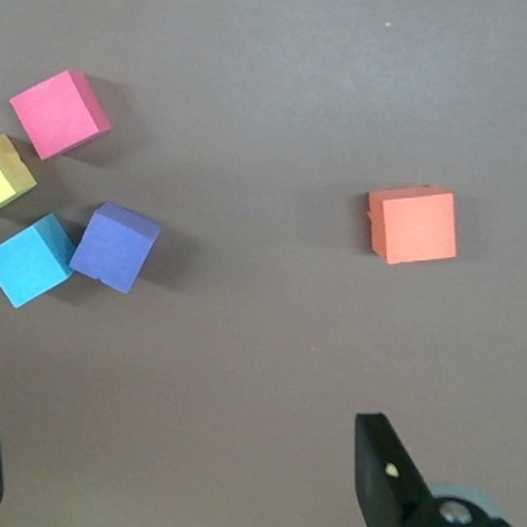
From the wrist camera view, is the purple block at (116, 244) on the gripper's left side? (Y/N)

Y

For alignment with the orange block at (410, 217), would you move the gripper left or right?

right

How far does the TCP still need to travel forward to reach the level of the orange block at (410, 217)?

0.369 m

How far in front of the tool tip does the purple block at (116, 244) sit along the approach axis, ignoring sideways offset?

0.386 m

